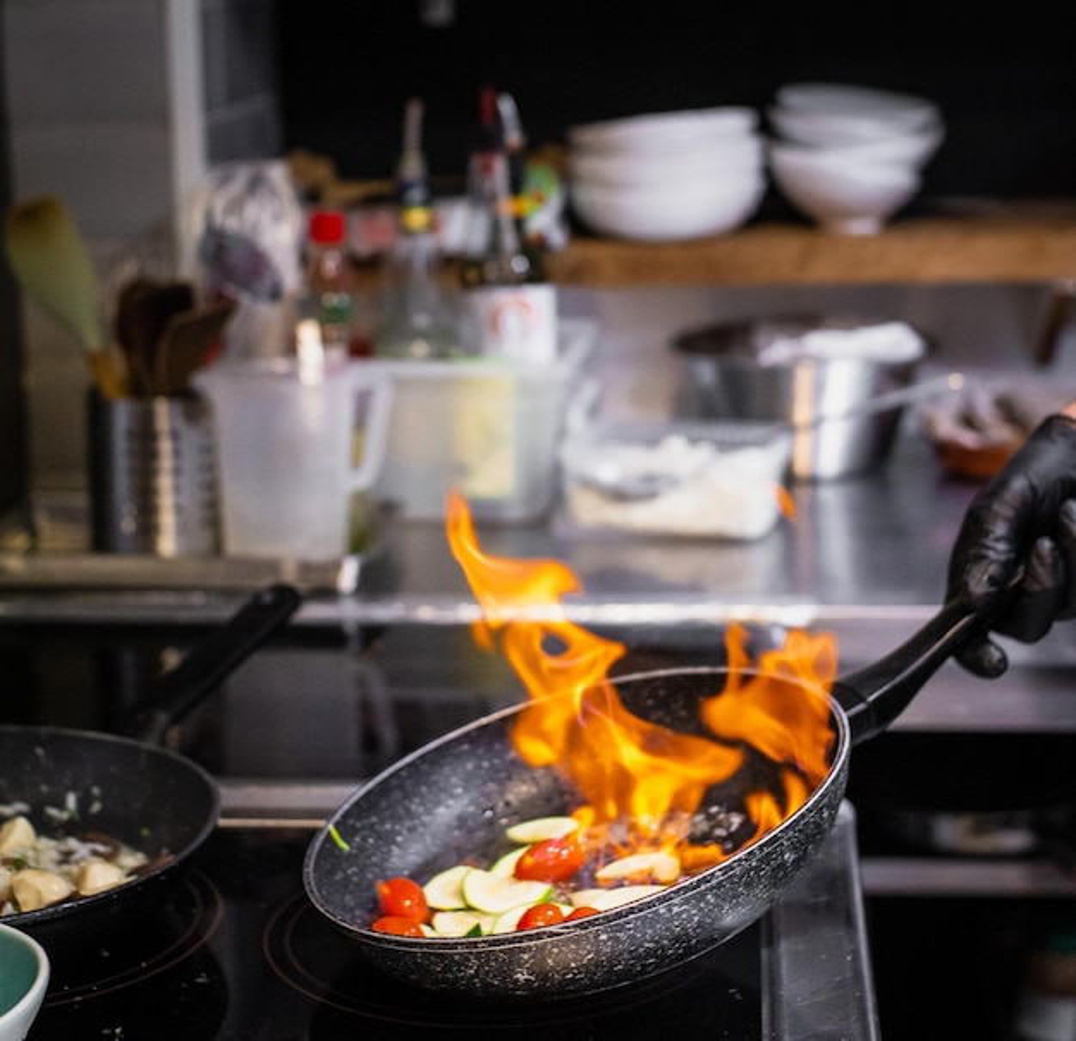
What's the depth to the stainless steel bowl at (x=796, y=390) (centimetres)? Around 240.3 cm.
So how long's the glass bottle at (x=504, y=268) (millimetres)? Maybe 249 mm.
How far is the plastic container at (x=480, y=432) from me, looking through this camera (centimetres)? Approximately 228.4 cm.
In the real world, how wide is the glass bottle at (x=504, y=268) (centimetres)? Just about 7.8 cm.
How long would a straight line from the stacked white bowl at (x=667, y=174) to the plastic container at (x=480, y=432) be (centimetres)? Straight line: 34.3 cm.
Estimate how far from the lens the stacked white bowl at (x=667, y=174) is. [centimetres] The depth is 242.9 cm.
